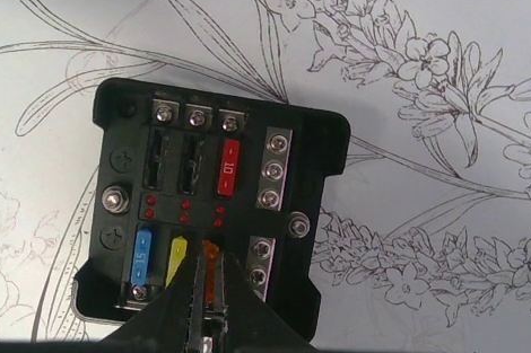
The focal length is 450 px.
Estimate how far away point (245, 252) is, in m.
0.164
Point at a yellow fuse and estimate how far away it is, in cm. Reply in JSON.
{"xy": [180, 243], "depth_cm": 15.7}
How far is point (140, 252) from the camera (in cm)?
15.5
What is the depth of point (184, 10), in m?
0.178
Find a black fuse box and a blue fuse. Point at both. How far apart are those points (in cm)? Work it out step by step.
Black fuse box: at (207, 171), depth ~ 16.0 cm
Blue fuse: at (141, 248), depth ~ 15.5 cm
Offset across the image ~ 3.6 cm
Depth offset = 16.0 - 15.5 = 0.5 cm
Total distance = sqrt(offset across the image**2 + depth offset**2) = sqrt(3.6**2 + 0.5**2) = 3.6 cm
